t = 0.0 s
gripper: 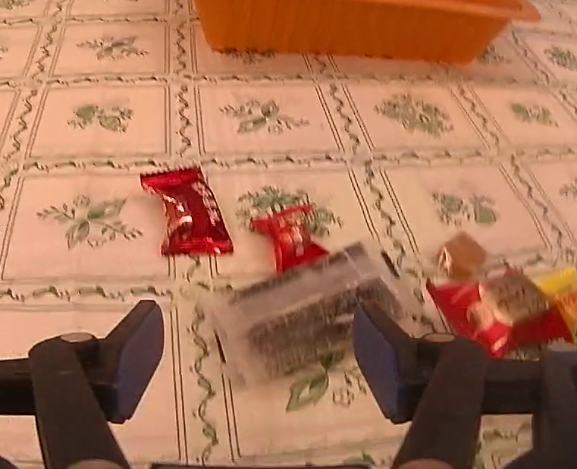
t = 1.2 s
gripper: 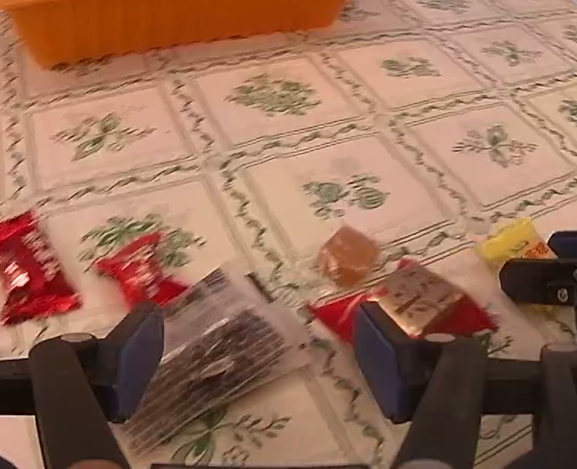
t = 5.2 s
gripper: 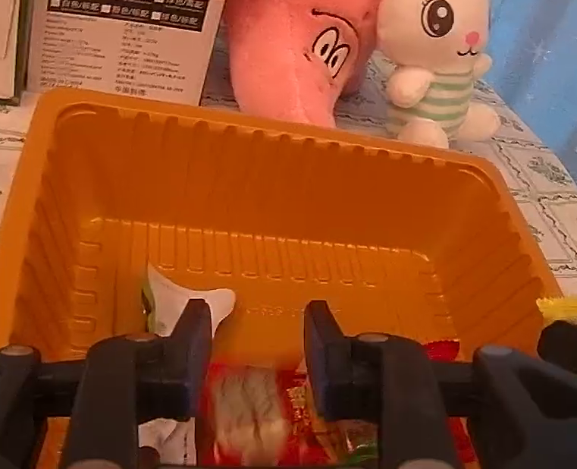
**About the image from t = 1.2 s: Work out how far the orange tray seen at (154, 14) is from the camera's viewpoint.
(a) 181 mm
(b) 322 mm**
b

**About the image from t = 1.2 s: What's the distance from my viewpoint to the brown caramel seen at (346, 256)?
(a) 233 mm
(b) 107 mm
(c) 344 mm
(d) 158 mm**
a

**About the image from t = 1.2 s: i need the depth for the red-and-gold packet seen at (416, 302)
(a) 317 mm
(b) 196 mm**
b

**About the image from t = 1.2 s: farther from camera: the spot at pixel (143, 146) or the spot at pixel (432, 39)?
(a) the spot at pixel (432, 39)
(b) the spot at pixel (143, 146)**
a

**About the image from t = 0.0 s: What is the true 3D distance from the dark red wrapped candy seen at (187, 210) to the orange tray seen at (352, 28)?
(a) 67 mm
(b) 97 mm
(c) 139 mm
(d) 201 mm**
d

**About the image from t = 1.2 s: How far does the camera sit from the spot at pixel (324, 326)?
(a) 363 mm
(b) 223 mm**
b

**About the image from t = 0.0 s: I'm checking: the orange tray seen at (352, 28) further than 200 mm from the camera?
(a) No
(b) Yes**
b

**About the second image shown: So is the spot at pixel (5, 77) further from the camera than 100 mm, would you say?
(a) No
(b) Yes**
b

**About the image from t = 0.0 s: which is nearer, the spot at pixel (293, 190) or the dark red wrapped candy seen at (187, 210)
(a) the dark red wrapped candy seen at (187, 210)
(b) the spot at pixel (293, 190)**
a

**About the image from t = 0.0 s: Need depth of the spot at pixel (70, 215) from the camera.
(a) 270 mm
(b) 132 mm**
a

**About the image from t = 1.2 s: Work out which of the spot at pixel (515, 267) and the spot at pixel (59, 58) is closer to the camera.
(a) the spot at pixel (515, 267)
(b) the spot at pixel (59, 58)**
a

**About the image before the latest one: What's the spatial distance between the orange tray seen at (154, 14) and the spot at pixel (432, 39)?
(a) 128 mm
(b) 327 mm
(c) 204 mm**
c

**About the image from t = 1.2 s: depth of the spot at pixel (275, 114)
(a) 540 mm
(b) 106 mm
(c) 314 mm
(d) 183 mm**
c

